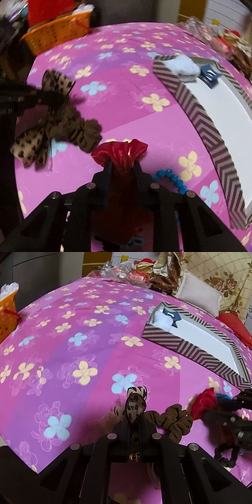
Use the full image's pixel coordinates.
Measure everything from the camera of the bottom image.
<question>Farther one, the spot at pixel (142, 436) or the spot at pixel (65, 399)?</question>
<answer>The spot at pixel (65, 399)</answer>
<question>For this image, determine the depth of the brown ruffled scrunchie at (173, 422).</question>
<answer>Around 13.0 centimeters</answer>
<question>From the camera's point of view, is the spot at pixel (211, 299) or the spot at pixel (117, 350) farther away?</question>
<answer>The spot at pixel (211, 299)</answer>
